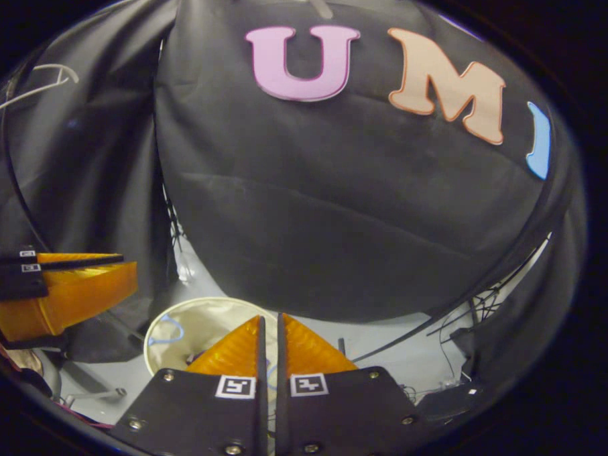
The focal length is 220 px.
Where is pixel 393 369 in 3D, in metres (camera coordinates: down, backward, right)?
(0.739, -0.729, 0.465)

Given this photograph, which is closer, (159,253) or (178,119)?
(178,119)

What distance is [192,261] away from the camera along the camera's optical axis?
2.813 ft

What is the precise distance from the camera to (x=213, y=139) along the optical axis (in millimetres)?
543

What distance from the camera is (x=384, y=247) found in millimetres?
591

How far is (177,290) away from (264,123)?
0.896 metres

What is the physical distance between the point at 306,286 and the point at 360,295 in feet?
0.665

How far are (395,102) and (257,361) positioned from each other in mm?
586

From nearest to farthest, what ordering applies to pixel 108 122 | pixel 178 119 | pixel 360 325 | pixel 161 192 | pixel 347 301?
1. pixel 108 122
2. pixel 178 119
3. pixel 161 192
4. pixel 347 301
5. pixel 360 325

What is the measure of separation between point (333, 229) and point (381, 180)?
0.203 m

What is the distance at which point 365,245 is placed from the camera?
0.601m

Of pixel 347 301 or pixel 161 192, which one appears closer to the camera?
pixel 161 192

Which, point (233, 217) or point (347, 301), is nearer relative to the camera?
point (233, 217)

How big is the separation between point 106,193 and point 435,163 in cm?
96.8

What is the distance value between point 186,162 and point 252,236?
349 mm

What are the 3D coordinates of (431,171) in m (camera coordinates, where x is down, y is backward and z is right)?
(-0.169, -0.481, 0.348)

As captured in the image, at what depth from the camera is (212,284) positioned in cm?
91.9

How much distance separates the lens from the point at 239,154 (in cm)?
56.2

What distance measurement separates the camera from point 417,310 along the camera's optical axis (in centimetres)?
72.2

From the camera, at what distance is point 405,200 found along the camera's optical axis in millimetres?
530

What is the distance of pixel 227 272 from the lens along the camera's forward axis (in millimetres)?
790

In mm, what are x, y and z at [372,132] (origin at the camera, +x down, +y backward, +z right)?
(-271, -475, 183)

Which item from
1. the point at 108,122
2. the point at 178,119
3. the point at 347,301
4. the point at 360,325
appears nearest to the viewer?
the point at 108,122
